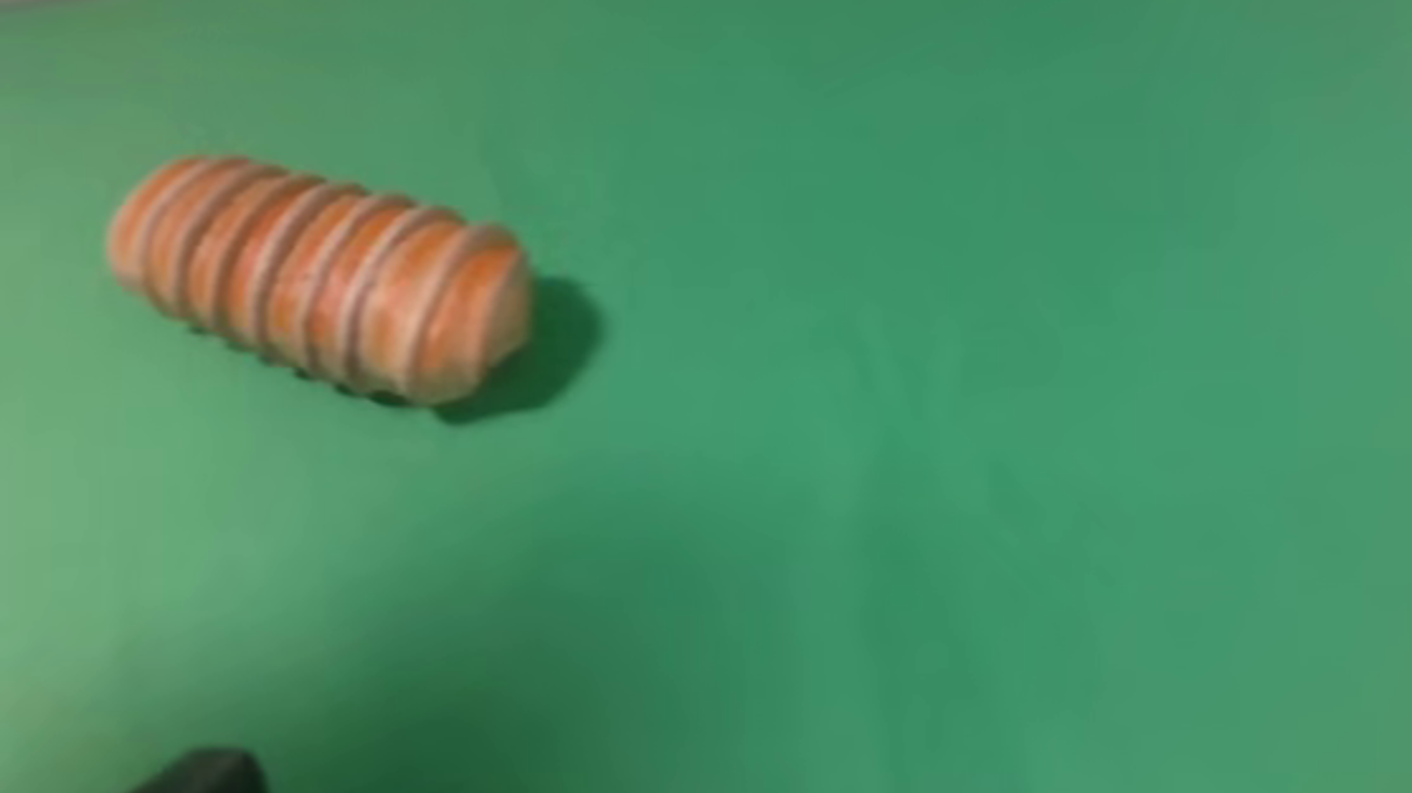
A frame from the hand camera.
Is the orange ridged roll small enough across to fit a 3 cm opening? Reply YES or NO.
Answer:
NO
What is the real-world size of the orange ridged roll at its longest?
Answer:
around 13.9 cm
